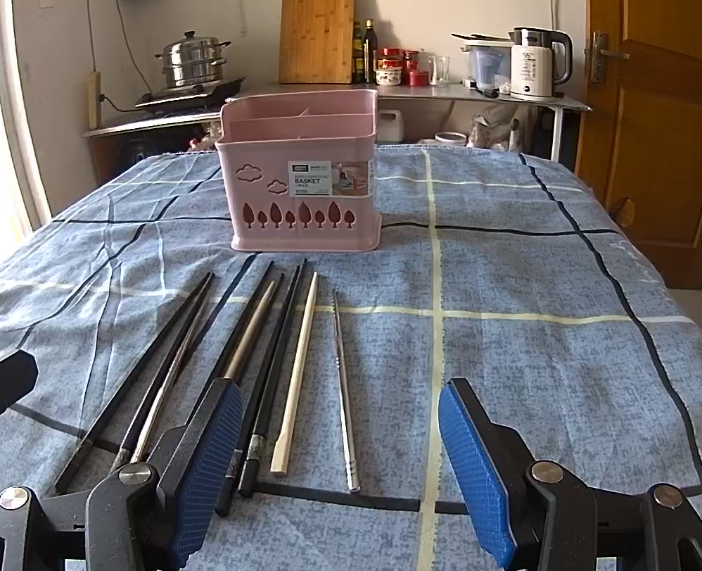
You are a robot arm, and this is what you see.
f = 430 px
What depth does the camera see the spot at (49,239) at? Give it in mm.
470 mm
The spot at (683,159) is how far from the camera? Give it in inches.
49.4 in
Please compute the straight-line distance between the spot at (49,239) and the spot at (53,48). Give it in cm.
126.5 cm
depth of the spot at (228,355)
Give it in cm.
28.4 cm
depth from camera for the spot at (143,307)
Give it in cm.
33.5 cm
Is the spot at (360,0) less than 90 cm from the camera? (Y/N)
N
